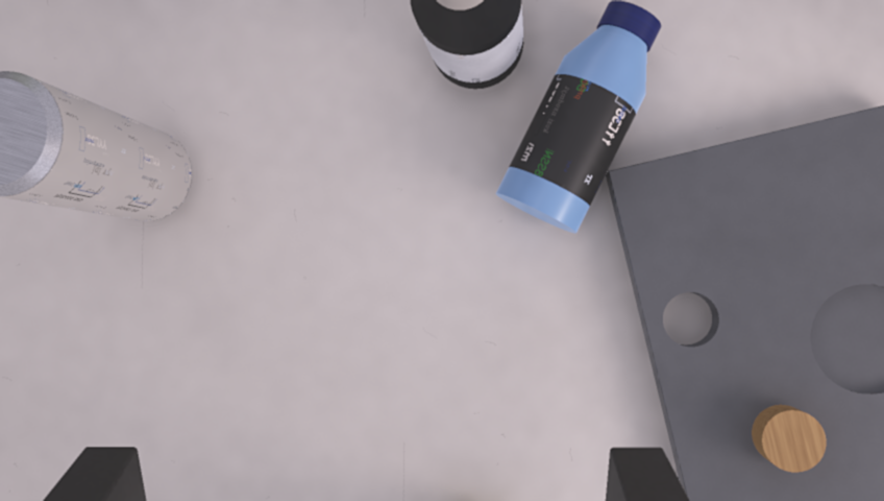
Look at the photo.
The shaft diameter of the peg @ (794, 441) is 0.029 meters.
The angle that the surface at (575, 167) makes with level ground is 21 degrees.
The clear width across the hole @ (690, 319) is 0.028 meters.
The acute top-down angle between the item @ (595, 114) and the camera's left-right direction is 63 degrees.
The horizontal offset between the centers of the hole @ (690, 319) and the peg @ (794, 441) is 0.072 meters.
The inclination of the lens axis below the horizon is 83 degrees.
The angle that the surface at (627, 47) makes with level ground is 28 degrees.
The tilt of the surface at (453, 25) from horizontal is 59 degrees.
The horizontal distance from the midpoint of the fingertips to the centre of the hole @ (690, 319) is 0.101 meters.
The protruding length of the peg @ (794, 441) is 0.019 meters.
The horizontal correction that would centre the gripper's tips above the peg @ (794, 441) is 0.152 meters.
